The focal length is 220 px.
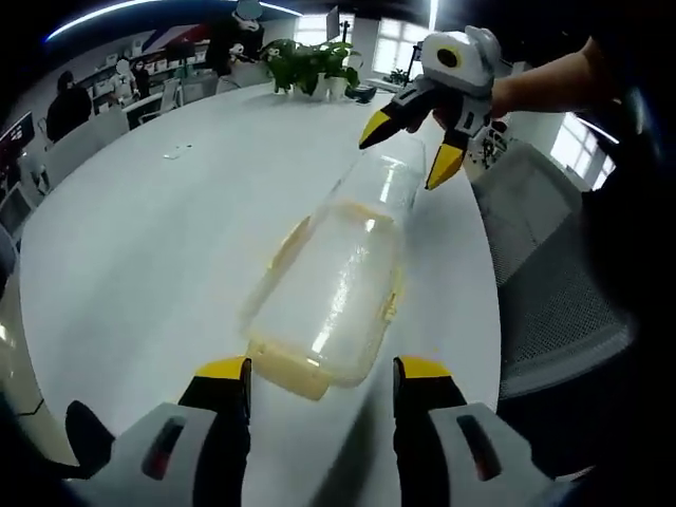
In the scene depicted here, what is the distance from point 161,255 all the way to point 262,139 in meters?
0.315

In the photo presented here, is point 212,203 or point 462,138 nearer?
point 462,138

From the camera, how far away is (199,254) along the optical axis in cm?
19.5

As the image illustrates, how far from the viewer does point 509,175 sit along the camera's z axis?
323 mm

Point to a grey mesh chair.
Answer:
[549, 275]

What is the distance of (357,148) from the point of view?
410mm

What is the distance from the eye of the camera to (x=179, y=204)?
24.2 cm

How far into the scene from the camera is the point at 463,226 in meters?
0.286

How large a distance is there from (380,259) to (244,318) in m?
0.138

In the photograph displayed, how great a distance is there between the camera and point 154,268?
0.175 m

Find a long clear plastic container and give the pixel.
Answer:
(338, 285)

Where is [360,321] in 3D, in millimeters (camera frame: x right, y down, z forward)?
(23, 54, 173)

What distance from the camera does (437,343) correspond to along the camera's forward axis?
0.164m

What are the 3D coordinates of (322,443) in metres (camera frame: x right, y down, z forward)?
(-0.006, 0.123, 0.107)

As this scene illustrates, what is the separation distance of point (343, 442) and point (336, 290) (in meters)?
0.122

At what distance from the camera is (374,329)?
0.169 m

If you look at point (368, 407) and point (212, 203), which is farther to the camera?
point (212, 203)

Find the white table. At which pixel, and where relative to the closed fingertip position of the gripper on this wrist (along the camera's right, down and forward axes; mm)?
(158, 231), offset (-202, -77, 83)

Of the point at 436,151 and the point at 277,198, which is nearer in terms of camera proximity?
the point at 277,198

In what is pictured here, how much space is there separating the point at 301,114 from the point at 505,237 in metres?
0.594
